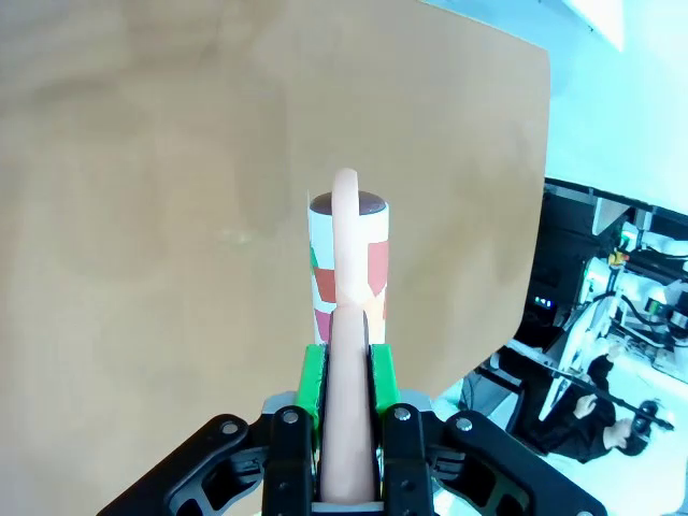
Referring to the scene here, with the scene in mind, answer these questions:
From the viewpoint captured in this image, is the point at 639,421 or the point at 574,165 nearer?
the point at 574,165

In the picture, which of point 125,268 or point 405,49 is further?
point 405,49

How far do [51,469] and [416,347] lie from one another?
470 millimetres

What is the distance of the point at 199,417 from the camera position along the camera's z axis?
33.3cm

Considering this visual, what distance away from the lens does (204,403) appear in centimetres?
33.3

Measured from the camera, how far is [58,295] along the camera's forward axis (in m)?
0.223

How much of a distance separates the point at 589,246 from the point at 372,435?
1.682m

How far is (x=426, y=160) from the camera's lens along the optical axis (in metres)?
0.427

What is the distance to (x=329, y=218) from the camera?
0.564 feet

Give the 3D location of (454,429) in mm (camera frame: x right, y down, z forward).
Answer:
(30, 44, 95)

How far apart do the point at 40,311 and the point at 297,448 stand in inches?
9.43

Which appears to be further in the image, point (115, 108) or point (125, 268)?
point (125, 268)

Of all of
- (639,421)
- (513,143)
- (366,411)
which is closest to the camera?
(366,411)

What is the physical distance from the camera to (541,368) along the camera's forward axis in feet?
5.841

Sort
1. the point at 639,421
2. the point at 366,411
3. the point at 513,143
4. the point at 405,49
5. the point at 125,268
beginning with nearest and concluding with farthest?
the point at 366,411 < the point at 125,268 < the point at 405,49 < the point at 513,143 < the point at 639,421

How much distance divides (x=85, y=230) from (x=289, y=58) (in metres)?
0.203

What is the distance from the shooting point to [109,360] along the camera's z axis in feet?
0.856

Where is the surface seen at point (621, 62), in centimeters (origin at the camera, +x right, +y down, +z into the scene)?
(84.2, -60.7, 84.5)

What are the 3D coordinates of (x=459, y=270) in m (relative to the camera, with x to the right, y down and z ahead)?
(0.168, 0.009, 0.544)

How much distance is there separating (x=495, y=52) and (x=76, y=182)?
0.515 metres

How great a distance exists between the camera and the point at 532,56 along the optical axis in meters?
0.524

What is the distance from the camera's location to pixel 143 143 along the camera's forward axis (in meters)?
0.235

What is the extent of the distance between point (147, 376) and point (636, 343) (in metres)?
4.823
